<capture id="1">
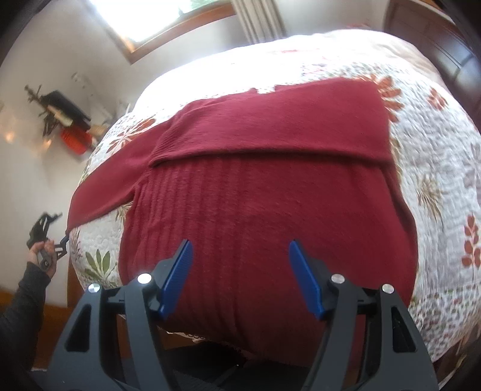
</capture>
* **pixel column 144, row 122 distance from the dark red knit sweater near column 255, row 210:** 0.399 m
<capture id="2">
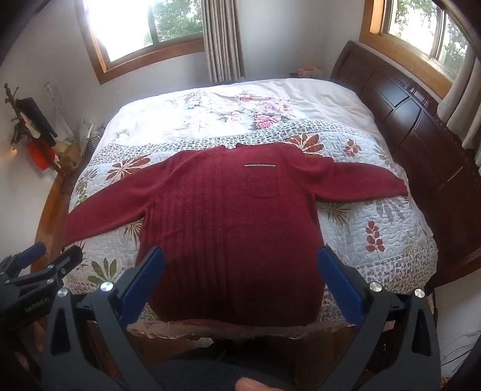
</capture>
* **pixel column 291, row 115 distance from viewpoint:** 0.940 m
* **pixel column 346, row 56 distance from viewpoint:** 1.036 m
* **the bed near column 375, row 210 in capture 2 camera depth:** 0.452 m
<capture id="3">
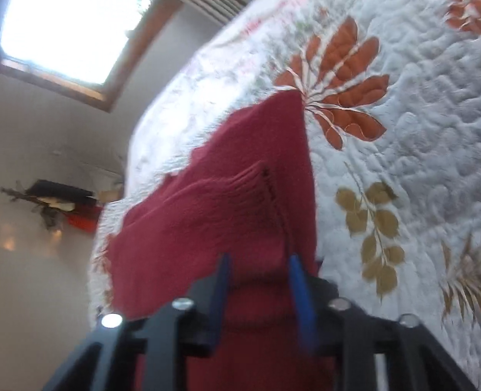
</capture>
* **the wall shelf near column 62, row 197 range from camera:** 1.825 m
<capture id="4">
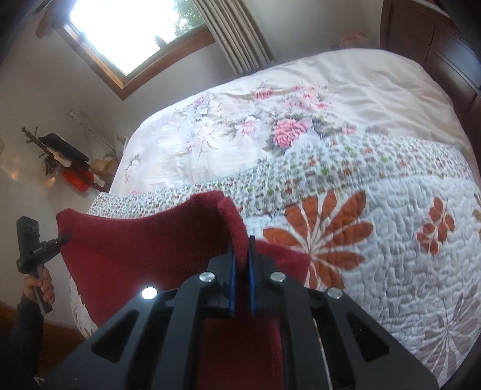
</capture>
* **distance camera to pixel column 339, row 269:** 0.217 m
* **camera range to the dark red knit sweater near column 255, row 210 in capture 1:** 0.202 m
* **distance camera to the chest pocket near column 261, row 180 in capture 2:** 0.466 m
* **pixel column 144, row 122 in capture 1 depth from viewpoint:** 0.406 m
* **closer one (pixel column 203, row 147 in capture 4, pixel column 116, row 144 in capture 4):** pixel column 203, row 147 in capture 4
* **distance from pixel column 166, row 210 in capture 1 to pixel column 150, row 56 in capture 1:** 2.205 m
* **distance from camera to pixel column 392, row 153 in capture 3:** 0.163 m
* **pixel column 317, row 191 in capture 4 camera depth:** 0.265 m
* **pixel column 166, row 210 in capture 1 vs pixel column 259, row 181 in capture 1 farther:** pixel column 166, row 210 in capture 1
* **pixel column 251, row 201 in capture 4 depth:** 0.346 m
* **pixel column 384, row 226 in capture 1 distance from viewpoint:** 0.166 m
